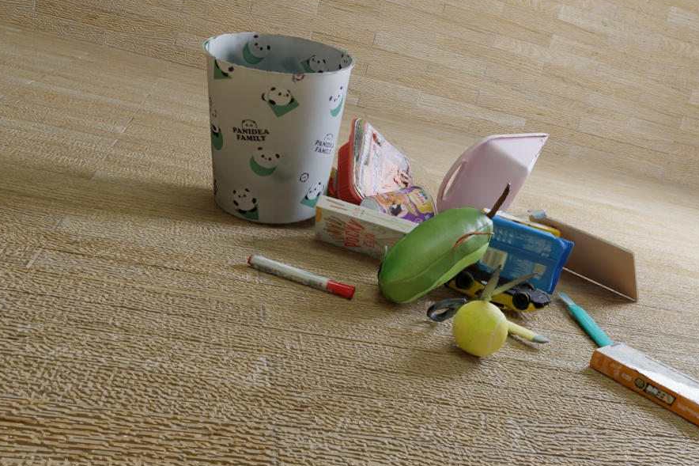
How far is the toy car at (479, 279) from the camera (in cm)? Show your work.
Edge pixels: (455, 276), (546, 307)
Actual span across the line of sight: about 14.1 cm
Span in the image = sqrt((546 - 455)^2 + (307 - 276)^2) = 96 px
Focal length: about 730 px
Depth = focal length * actual span / span in the image = 730 * 14.1 / 96 = 107.2 cm
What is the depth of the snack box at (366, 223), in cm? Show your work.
Edge pixels: (317, 203), (410, 231)
Actual span across the line of sight: about 14.8 cm
Span in the image = sqrt((410 - 317)^2 + (231 - 203)^2) = 97 px
Depth = focal length * actual span / span in the image = 730 * 14.8 / 97 = 111.4 cm
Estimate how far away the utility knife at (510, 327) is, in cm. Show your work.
Edge pixels: (455, 313), (547, 339)
Actual span across the line of sight: about 12.9 cm
Span in the image = sqrt((547 - 455)^2 + (339 - 313)^2) = 96 px
Depth = focal length * actual span / span in the image = 730 * 12.9 / 96 = 98.1 cm
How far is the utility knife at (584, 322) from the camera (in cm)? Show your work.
Edge pixels: (559, 292), (606, 346)
Actual span across the line of sight: about 10.7 cm
Span in the image = sqrt((606 - 559)^2 + (346 - 292)^2) = 72 px
Depth = focal length * actual span / span in the image = 730 * 10.7 / 72 = 108.5 cm
